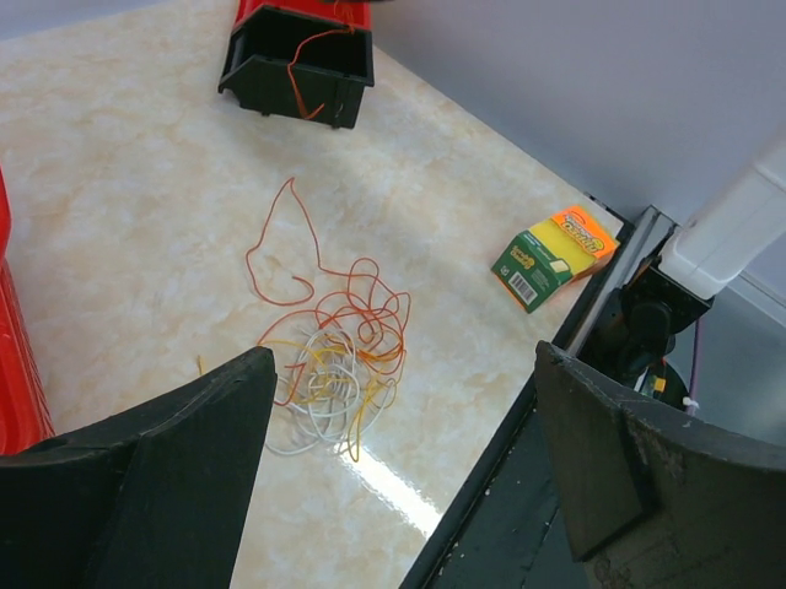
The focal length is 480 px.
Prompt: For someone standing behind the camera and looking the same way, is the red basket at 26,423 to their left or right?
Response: left

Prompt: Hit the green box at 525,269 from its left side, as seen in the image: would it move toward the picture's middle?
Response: no

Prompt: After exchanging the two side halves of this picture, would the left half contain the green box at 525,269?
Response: yes

